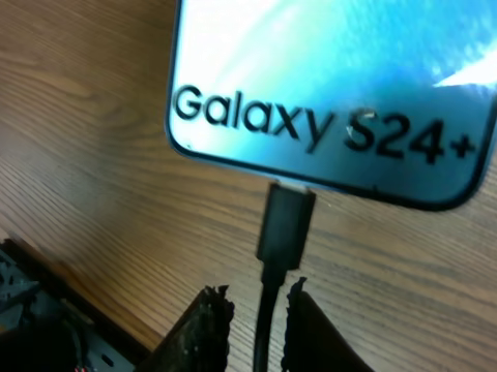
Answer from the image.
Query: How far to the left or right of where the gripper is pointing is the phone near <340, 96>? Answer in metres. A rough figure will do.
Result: 0.02 metres right
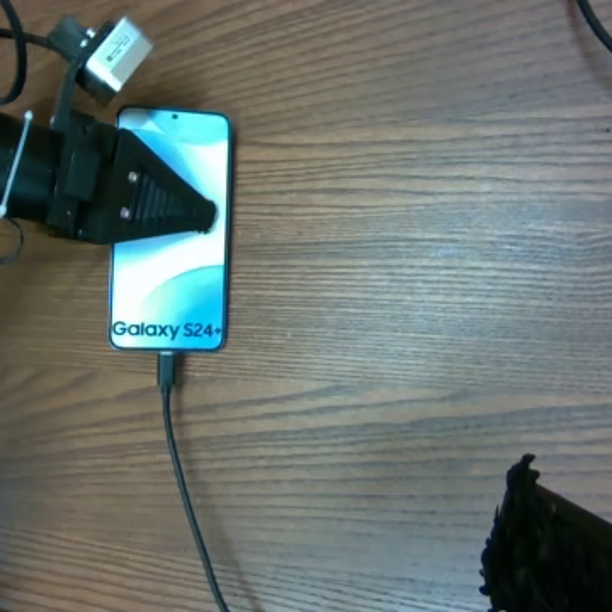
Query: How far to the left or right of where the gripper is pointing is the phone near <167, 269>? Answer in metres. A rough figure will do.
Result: 0.04 metres left
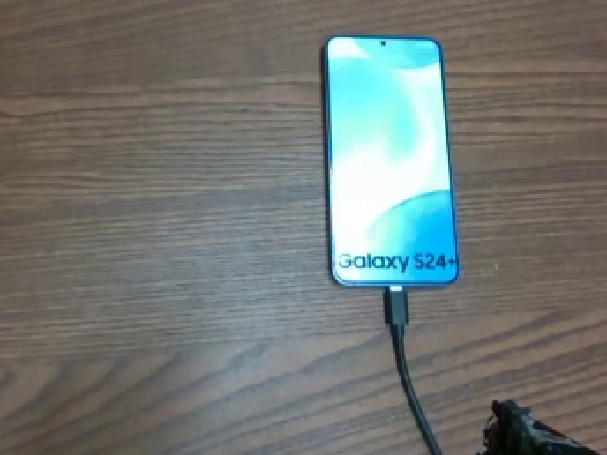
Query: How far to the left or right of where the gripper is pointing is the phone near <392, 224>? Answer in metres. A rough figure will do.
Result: 0.10 metres right
